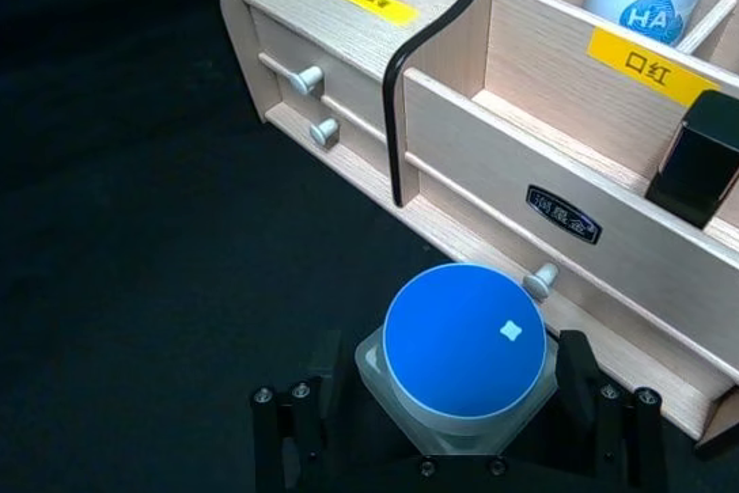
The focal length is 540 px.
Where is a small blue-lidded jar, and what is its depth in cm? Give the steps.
Pixel: (466, 341)
Opposite edges: (399, 428), (525, 288)
Span in pixels = sqrt((525 - 399)^2 + (428 - 288)^2) = 188 px
Actual span: about 6.6 cm
Distance from the camera = focal length * actual span / span in pixels = 540 * 6.6 / 188 = 19.0 cm
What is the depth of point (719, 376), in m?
0.193
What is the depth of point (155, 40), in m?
0.375
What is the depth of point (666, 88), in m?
0.197
